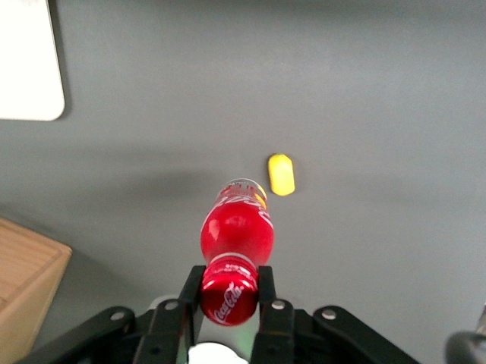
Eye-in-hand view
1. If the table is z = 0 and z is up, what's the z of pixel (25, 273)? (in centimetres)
10.2
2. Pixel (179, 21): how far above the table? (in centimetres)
0.0
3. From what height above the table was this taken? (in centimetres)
53.9
